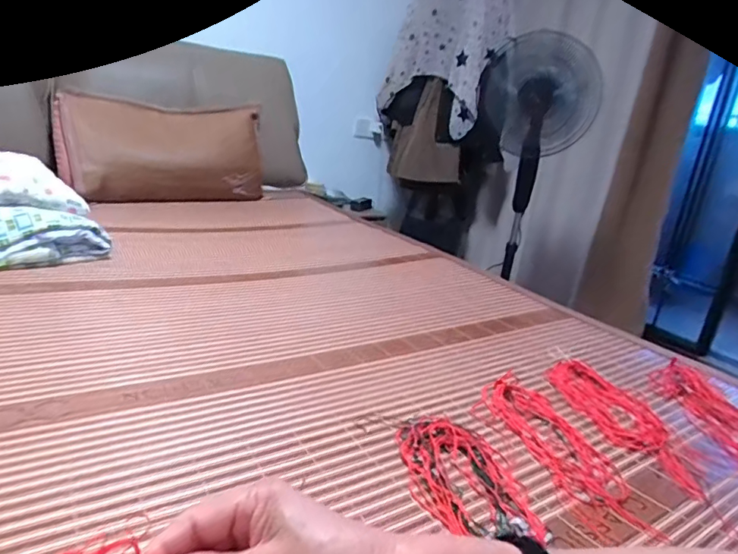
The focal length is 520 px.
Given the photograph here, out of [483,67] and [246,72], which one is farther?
[483,67]

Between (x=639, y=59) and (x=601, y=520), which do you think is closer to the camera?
(x=601, y=520)

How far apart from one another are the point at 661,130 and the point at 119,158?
211.0 cm

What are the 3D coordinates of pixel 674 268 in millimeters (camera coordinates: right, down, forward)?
(1385, -39, 2363)

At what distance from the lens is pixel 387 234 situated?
156.6 centimetres

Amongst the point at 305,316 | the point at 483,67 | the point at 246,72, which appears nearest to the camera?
the point at 305,316

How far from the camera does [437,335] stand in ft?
3.165

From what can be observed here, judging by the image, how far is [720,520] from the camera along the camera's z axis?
543 millimetres

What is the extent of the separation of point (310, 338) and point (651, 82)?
2.084m

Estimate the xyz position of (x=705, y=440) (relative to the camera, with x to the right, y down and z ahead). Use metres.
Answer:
(0.461, 0.225, 0.716)

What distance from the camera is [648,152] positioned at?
2.180 metres

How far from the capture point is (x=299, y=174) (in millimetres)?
2191

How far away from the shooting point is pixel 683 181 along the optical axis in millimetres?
2243

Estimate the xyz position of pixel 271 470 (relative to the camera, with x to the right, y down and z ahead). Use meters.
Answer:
(-0.106, 0.212, 0.572)

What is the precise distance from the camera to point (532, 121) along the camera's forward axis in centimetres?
185.8

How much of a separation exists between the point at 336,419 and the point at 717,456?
19.61 inches

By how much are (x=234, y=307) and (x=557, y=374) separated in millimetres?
586

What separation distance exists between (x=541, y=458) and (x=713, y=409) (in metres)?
0.336

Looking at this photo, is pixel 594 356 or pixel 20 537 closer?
pixel 20 537

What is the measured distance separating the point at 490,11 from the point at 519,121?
0.735 m

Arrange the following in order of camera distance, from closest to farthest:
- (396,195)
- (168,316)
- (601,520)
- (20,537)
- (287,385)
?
1. (20,537)
2. (601,520)
3. (287,385)
4. (168,316)
5. (396,195)

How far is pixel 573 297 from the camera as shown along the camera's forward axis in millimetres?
2627

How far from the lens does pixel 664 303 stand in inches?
96.95
